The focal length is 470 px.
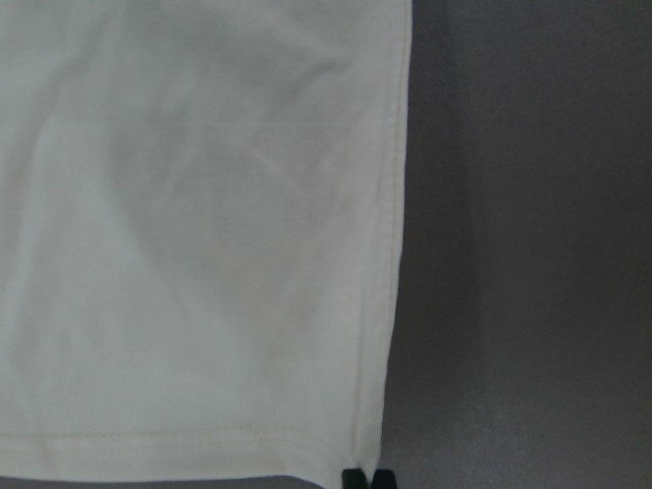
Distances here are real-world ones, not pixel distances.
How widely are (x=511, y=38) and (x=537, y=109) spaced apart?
1.02 inches

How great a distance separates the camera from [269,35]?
0.165 metres

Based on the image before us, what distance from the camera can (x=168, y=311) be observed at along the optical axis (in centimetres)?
18.3

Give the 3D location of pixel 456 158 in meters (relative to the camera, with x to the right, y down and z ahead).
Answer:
(0.046, -0.030, 0.168)

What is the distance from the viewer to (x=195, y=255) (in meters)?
0.179

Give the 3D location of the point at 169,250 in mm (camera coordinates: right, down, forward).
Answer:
(-60, 3, 180)

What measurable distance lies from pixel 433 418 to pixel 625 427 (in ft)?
0.235

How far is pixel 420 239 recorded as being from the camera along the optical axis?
0.173 meters

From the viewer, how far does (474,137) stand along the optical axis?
0.167m

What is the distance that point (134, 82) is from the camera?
0.171 metres

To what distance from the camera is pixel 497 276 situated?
0.568 ft

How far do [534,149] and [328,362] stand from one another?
0.108m

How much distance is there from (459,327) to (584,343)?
4.6cm

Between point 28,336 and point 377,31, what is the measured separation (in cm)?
17.9

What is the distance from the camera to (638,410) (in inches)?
6.93

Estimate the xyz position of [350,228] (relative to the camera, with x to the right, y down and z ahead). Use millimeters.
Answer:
(9, -5, 173)

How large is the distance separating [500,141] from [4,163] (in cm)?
18.5

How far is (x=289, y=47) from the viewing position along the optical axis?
0.165 metres
